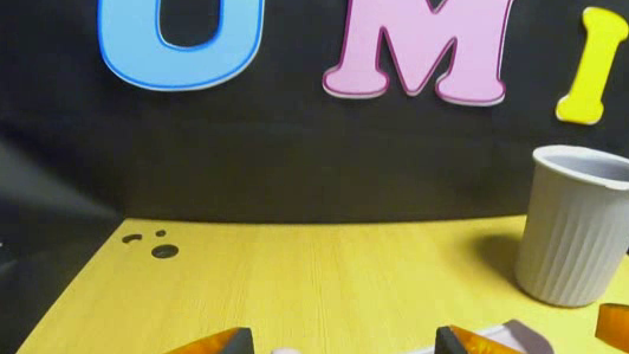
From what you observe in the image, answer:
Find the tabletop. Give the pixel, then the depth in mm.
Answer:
(318,288), 584 mm

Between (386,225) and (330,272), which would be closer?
(330,272)

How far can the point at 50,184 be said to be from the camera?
64.1 cm

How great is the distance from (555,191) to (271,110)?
479 mm

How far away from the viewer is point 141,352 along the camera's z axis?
16.09 inches

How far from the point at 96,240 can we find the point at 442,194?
755mm

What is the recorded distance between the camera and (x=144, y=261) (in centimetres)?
62.5

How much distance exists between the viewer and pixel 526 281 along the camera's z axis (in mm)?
537

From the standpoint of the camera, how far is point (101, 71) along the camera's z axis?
56.3 centimetres

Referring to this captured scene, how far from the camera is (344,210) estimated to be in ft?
2.476

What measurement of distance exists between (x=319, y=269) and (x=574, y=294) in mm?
433

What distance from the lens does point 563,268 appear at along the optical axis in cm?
47.2

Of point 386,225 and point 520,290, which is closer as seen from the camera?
point 520,290

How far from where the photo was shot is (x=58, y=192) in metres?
0.655

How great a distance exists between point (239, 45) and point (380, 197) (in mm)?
420

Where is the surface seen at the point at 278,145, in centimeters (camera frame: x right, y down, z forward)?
(-6.5, -6.4, 66.8)

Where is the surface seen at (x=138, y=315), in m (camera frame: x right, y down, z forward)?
(-0.260, 0.230, 0.480)
